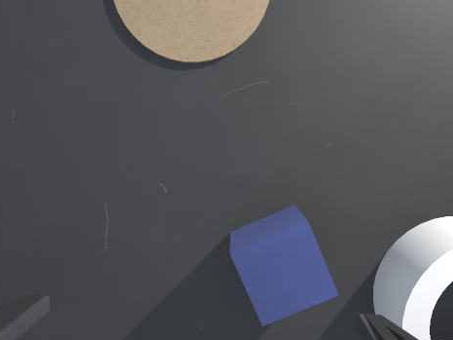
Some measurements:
[request] With 11 in more along my pointing direction, would I still be short of the roll of tape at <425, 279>? Yes or no?
[reply] no
[request] My hand camera: how far up or down to the point at <217, 10> from my aim, in inches?
[reply] 4.9 in up
[request] How far away along the pointing direction is the block from the gripper fingertips, in inches?
[reply] 4.4 in
[request] Sideways, where's the roll of tape compared to the fingertips, in inches?
[reply] 4.4 in to the right
[request] Fingers closer to the point at <282, 6> or the point at <310, 141>?
[reply] the point at <310, 141>
